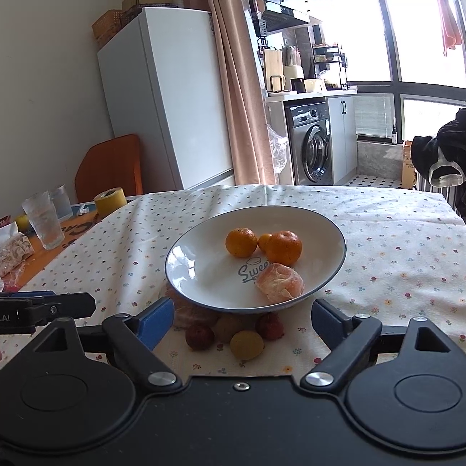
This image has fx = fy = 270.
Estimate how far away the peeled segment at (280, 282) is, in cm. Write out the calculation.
True size ≈ 3.7 cm
Edge pixels: (265, 295), (295, 271)
Size in pixels = √((295 − 265)² + (295 − 271)²) = 38 px
Depth = focal length × true size / size in pixels = 270 × 3.7 / 38 = 26.3 cm
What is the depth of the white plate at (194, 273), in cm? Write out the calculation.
True size ≈ 19.7 cm
Edge pixels: (165, 270), (346, 249)
Size in pixels = √((346 − 165)² + (270 − 249)²) = 182 px
Depth = focal length × true size / size in pixels = 270 × 19.7 / 182 = 29.2 cm
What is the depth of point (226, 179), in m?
1.32
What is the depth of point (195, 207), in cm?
53.8
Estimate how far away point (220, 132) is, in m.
1.23
